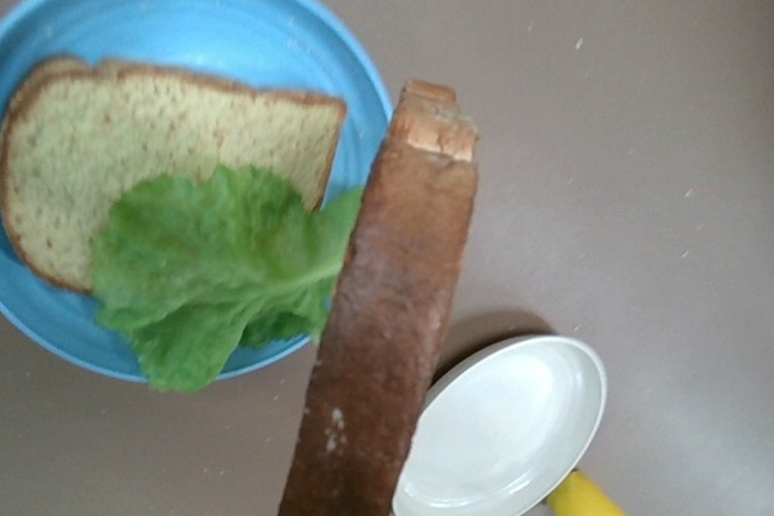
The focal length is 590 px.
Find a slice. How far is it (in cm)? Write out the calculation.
Location: (396, 282)
Endpoints: (324, 333), (435, 364)
Size in pixels = sqrt((435 - 324)^2 + (364 - 333)^2) = 115 px
True size ≈ 1.9 cm
Depth = focal length * true size / size in pixels = 590 * 1.9 / 115 = 9.7 cm
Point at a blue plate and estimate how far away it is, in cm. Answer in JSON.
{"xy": [213, 14], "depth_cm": 25.2}
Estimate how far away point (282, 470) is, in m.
0.413
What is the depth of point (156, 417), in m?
0.349
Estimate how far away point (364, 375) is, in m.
0.099
